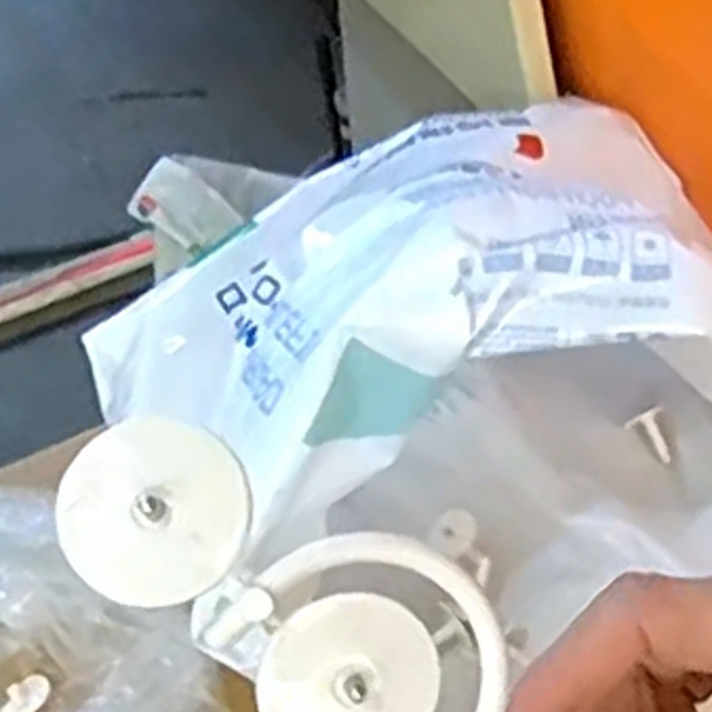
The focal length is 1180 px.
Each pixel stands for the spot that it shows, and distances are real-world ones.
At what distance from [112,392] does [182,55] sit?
1.450 meters

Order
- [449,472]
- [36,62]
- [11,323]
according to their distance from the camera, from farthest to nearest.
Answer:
[36,62] > [11,323] > [449,472]

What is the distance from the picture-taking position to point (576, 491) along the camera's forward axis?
71.2cm

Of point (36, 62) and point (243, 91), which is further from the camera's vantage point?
point (36, 62)

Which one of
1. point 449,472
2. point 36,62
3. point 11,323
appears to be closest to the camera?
point 449,472

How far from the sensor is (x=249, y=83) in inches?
78.45

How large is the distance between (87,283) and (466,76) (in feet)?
3.552

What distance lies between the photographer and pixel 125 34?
2.176 m

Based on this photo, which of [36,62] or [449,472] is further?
[36,62]

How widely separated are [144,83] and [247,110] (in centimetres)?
23.4

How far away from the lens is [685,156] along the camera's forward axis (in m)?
0.741

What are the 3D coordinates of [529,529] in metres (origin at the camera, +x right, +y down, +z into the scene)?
(0.107, 0.107, 0.714)

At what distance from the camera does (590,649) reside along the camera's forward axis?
0.223 metres

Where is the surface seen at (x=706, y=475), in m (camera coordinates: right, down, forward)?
(0.225, 0.076, 0.733)

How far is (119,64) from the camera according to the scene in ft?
7.013

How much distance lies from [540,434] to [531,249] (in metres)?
0.249

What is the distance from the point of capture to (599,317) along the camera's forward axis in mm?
544

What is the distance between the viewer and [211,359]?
732 mm

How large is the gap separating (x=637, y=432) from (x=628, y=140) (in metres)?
0.189

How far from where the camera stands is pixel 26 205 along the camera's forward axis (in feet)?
6.538

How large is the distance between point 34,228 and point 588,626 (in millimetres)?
1833

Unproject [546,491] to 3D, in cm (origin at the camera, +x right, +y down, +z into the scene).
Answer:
(11.8, 8.4, 71.6)
